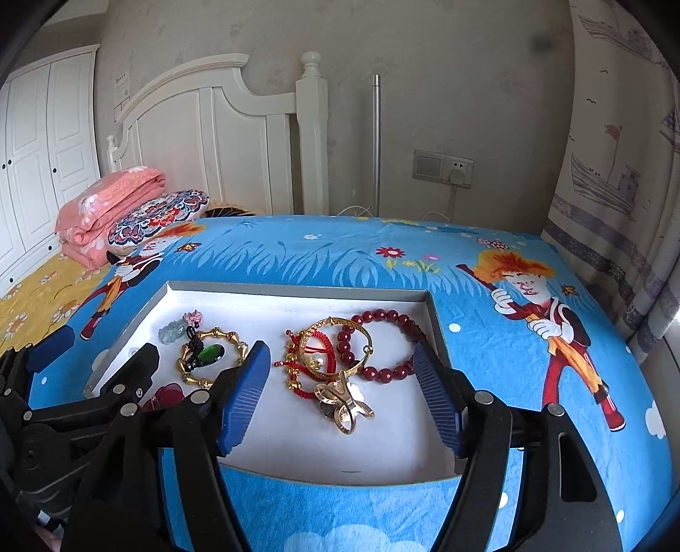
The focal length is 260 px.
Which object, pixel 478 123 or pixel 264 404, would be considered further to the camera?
pixel 478 123

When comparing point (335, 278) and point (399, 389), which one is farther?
point (335, 278)

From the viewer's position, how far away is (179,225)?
0.469 m

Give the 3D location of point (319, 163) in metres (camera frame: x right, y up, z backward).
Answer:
(-0.067, 0.349, -0.722)

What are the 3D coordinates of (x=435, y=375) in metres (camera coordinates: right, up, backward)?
(0.033, -0.033, -0.083)

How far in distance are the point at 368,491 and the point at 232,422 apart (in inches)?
4.51

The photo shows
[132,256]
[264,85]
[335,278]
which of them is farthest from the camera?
[264,85]

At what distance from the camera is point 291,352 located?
0.699 feet

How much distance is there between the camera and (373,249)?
0.368m

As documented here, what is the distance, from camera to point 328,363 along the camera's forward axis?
20.2cm

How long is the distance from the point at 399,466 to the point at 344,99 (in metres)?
0.828

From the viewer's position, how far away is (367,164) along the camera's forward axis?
73.2 cm

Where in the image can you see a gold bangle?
(336, 347)

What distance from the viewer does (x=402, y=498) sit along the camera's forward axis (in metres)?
0.117

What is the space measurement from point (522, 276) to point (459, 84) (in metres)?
0.566

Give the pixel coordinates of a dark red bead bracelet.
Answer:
(383, 344)

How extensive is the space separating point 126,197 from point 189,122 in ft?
1.348

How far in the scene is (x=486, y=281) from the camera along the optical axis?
307 millimetres

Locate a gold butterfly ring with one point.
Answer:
(345,403)

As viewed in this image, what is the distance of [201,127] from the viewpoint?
0.777 metres
